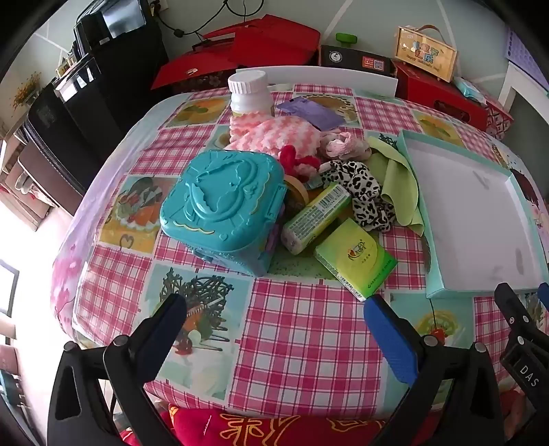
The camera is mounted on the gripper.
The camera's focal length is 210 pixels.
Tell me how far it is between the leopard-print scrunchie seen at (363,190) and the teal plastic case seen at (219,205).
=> about 13.6 cm
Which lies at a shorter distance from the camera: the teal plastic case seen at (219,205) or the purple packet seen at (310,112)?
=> the teal plastic case
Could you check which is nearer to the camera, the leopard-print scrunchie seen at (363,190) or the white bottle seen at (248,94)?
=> the leopard-print scrunchie
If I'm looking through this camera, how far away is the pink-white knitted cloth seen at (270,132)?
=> about 22.1 cm
